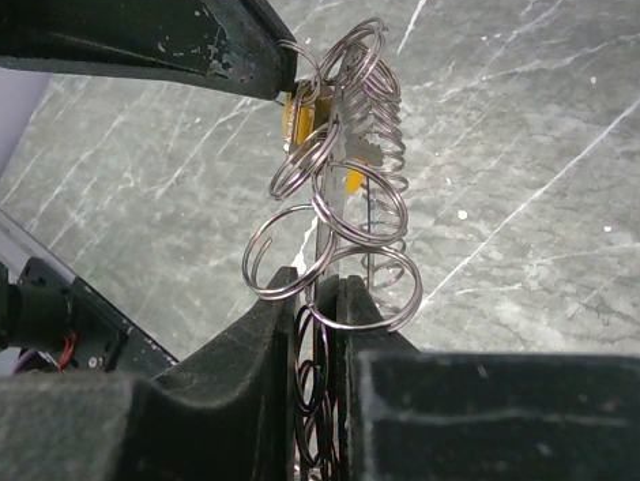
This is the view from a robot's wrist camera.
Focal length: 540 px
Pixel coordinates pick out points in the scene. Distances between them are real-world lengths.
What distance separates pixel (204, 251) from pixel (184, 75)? 15.4 inches.
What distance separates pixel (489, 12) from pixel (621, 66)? 4.5 inches.
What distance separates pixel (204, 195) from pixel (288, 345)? 17.7 inches.
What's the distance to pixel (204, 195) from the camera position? 21.0 inches.
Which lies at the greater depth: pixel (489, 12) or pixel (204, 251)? Pixel (204, 251).
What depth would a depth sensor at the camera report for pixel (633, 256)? 12.9 inches.
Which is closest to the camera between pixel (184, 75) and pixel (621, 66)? Pixel (184, 75).
